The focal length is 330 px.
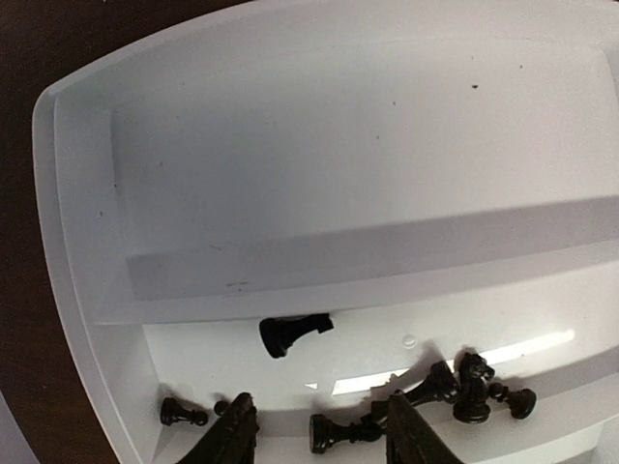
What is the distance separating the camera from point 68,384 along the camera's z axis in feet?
0.550

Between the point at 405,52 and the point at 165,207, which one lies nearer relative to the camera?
the point at 405,52

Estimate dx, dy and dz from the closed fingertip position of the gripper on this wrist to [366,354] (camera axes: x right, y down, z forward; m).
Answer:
(0.020, -0.004, 0.042)

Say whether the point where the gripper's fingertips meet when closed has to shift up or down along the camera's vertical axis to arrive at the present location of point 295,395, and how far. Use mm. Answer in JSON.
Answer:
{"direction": "down", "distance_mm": 20}

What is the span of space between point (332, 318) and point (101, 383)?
0.108 meters

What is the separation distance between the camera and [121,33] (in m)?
0.132

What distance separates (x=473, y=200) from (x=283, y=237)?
3.13 inches

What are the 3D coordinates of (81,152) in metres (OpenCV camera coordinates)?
(-0.106, -0.040, 0.116)

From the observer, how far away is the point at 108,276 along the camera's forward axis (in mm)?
128

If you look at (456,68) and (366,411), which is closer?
(456,68)

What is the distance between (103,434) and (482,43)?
32.4 centimetres

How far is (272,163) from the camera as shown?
0.129m

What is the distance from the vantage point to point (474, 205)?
122 mm

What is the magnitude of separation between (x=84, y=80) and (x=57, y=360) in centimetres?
18.4

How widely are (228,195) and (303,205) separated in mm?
32

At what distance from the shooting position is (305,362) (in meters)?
0.139

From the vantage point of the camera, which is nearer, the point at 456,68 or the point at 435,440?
the point at 435,440

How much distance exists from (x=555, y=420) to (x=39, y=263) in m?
0.308

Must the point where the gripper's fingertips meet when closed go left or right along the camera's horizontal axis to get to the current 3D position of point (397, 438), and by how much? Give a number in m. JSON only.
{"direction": "right", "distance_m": 0.021}

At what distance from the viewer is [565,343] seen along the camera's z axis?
0.408 ft

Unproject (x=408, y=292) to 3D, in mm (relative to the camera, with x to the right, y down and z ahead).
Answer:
(32, 18, 113)

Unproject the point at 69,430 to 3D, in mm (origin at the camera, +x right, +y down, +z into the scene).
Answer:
(-199, 151, 177)

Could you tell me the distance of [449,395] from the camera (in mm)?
120

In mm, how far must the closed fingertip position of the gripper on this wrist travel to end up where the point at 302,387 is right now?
50

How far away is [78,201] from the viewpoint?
114 millimetres
